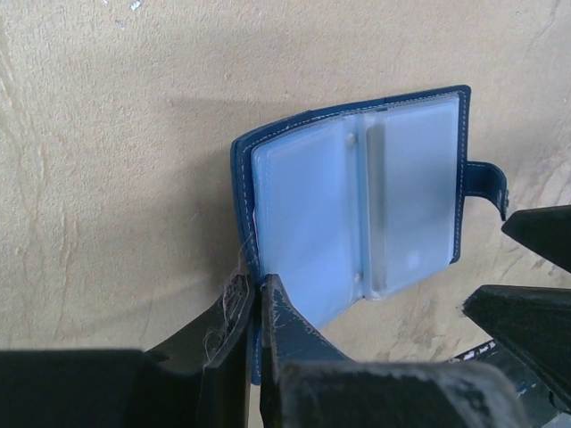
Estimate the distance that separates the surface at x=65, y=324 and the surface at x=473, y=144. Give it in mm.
It comes to 226 millimeters.

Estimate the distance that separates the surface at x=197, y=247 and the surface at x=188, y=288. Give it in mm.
It comes to 19 millimeters.

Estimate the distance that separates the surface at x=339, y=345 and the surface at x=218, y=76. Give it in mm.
It comes to 156 millimeters.

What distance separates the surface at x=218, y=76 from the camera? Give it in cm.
Somewhere near 14.5 centimeters.

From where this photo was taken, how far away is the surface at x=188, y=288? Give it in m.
It's roughly 0.162 meters from the lens.

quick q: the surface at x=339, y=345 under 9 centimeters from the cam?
nope

